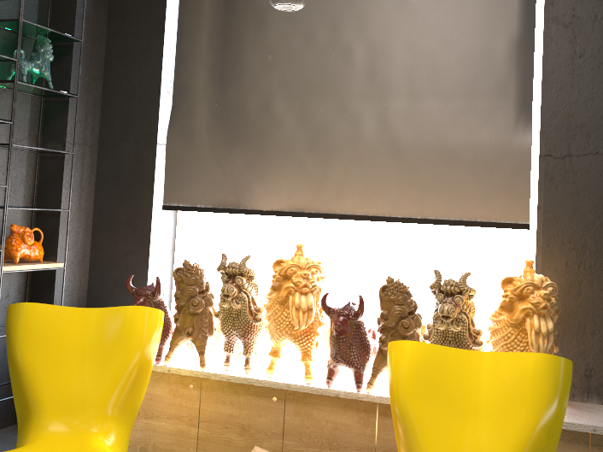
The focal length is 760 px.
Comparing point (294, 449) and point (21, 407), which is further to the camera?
point (294, 449)

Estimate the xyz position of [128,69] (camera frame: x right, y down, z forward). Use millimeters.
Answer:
(-1089, -986, 4755)

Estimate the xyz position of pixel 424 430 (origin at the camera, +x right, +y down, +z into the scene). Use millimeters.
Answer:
(423, 693, 2625)

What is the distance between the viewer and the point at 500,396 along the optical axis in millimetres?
2609

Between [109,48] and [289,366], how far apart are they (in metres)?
2.35

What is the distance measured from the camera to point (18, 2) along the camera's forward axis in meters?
4.37

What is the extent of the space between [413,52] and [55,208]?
7.55ft

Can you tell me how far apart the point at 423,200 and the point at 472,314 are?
2.77 feet

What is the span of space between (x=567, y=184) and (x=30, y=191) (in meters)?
3.06

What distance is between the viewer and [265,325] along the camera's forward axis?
381 cm

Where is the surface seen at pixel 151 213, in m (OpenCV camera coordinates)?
(-0.91, -0.08, 4.68)

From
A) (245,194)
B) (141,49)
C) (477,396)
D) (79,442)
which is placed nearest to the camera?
(477,396)

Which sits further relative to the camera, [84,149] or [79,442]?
[84,149]

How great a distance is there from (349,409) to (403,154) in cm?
137

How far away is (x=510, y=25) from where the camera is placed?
12.6ft

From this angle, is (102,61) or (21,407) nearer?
(21,407)

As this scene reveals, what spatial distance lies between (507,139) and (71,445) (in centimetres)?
247

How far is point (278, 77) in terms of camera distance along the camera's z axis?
14.2 ft

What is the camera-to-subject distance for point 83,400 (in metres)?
3.21

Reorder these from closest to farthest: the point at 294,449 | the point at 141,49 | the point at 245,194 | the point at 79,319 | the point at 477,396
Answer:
the point at 477,396 → the point at 79,319 → the point at 294,449 → the point at 245,194 → the point at 141,49

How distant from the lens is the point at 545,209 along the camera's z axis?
3.56m

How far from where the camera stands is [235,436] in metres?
3.75

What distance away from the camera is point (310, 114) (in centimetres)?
426
